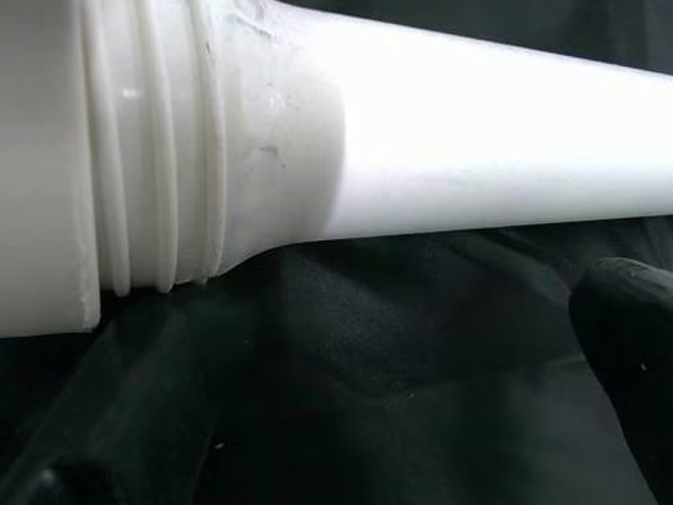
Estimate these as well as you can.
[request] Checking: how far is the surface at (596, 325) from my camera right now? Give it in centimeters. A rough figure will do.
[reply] 8 cm
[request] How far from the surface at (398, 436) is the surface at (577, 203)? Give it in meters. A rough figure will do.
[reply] 0.06 m
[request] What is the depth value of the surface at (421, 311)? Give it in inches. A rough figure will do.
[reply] 5 in
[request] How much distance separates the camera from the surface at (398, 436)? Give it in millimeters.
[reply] 113 mm
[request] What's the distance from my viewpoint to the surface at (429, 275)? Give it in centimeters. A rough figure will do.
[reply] 12 cm
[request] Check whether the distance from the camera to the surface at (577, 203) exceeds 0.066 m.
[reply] yes
